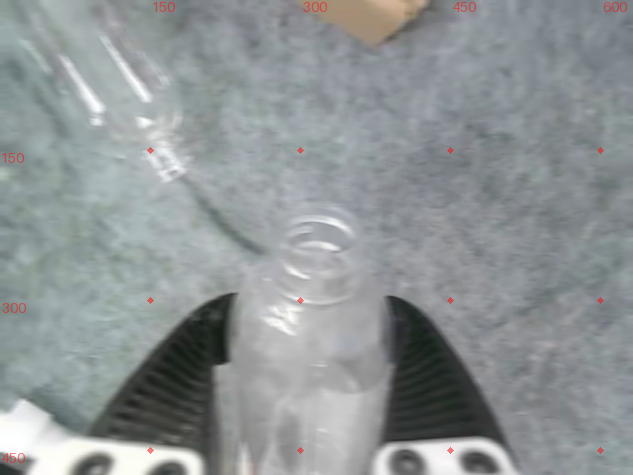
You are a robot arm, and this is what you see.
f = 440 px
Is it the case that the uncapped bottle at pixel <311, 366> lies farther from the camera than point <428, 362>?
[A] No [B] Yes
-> [B]
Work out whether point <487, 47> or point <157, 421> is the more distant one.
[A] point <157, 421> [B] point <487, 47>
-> [B]
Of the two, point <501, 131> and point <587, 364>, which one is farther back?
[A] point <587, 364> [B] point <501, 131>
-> [A]
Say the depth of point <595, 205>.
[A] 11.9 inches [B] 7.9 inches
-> [B]
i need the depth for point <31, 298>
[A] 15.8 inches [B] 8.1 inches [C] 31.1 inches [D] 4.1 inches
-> [B]
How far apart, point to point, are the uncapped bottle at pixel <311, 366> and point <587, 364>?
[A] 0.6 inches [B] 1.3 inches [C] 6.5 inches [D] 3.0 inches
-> [C]
